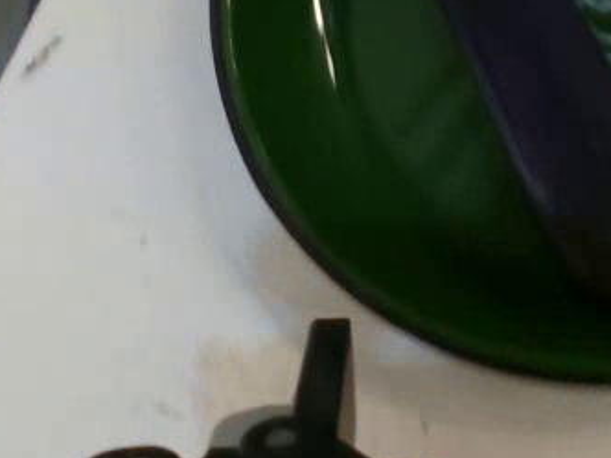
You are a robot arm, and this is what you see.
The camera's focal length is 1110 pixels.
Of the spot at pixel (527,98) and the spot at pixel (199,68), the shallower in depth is the spot at pixel (527,98).
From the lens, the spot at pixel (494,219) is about 12.8 in away.
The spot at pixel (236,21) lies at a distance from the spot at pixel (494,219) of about 3.8 in.
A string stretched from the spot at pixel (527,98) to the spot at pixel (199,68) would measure 4.6 in.
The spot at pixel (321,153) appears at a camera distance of 13.1 in.
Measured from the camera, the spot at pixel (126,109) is 14.4 in away.
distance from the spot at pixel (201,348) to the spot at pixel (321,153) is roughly 2.8 in
